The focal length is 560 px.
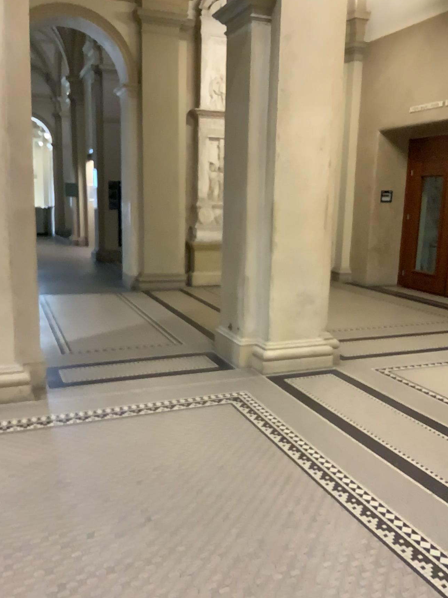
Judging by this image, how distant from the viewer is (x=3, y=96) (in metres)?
3.90

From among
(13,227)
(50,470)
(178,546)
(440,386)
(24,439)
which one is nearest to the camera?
(178,546)

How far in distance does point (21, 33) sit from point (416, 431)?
3.86 m

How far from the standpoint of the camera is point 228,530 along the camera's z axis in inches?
102

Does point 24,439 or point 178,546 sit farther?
point 24,439

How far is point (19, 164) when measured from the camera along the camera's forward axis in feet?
13.1

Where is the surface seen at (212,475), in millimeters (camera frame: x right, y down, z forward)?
(-63, 975, 3110)

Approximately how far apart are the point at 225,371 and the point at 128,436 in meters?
1.48

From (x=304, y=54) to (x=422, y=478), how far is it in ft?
11.5

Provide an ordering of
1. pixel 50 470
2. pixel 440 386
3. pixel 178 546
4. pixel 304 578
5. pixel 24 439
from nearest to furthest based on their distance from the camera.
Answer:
1. pixel 304 578
2. pixel 178 546
3. pixel 50 470
4. pixel 24 439
5. pixel 440 386

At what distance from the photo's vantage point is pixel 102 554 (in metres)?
2.43

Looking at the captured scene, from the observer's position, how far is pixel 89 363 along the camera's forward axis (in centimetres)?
491

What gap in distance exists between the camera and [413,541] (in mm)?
2546

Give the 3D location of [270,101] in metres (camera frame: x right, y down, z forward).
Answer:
(0.38, -1.64, 4.67)

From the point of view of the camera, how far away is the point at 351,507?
2811mm

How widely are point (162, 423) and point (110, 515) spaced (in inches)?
44.5

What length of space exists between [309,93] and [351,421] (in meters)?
2.78

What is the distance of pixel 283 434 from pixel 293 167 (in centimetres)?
237

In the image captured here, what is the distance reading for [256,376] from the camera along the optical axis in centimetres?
481

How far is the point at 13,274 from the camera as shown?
4113 mm

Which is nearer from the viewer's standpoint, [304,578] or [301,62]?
[304,578]

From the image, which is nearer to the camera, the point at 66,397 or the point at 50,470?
the point at 50,470

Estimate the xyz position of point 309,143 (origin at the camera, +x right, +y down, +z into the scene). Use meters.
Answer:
(0.74, -1.34, 4.85)
